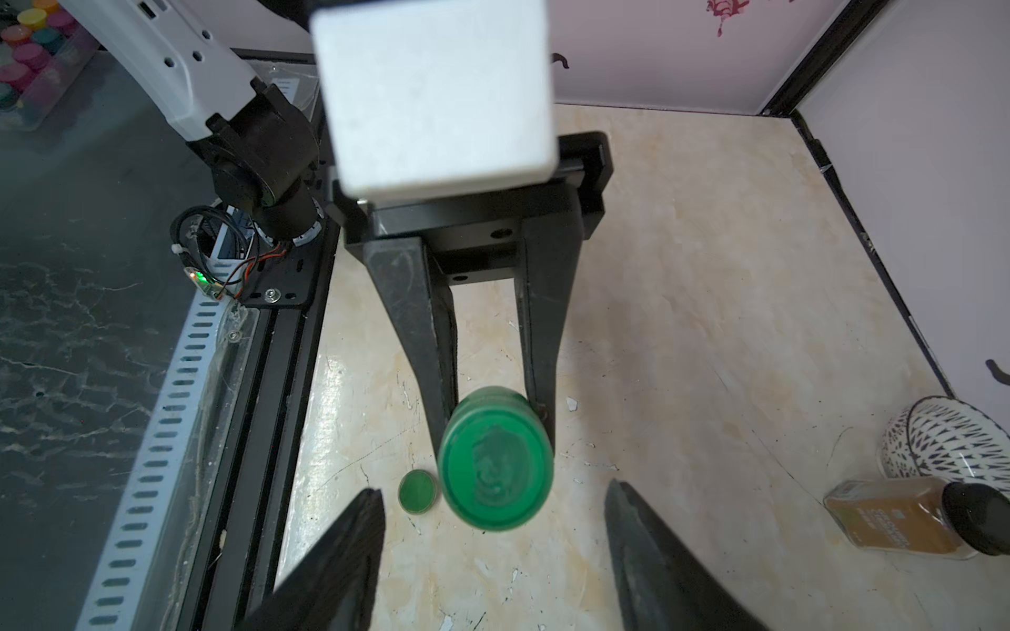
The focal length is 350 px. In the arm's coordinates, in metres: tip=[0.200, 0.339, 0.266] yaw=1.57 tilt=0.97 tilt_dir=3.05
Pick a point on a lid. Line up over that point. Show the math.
Lid: pixel (495, 469)
Spot straight below the gripper: (494, 505)
Offset right in the picture ≈ 0.000 m
Offset up in the picture ≈ 0.008 m
Picture right, in the arm's axes = (cos(yaw), sin(yaw)) = (cos(1.57), sin(1.57)) = (0.001, 1.000)
Picture up, in the arm's axes = (-sin(yaw), cos(yaw)) = (-1.000, 0.001)
Move = offset right × picture right + offset up × picture up = 0.000 × (0.001, 1.000) + 0.008 × (-1.000, 0.001) = (-0.008, 0.000) m
Goal = tip + move = (0.200, 0.339) + (-0.008, 0.000) = (0.192, 0.339) m
Length of the move = √((-0.008)² + 0.000²) = 0.008 m
Lined up before the move (within 0.02 m)? 0.008 < 0.02, so yes
